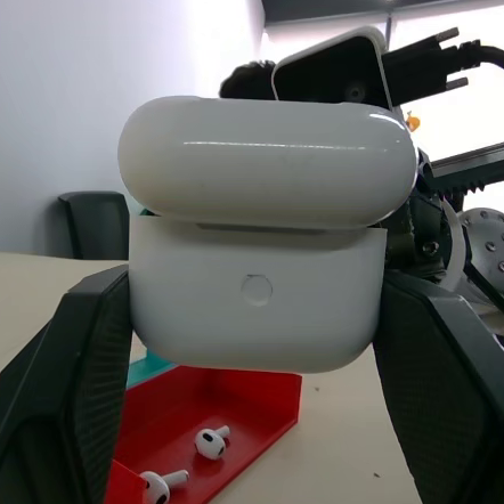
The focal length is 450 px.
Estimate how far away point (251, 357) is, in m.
0.09
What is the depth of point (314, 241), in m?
0.08
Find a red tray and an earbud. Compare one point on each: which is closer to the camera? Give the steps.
Red tray: at (186, 399), depth ≈ 34.3 cm
Earbud: at (209, 439), depth ≈ 28.1 cm
Comparison: 28.1 < 34.3
Closer: earbud
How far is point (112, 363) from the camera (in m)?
0.08
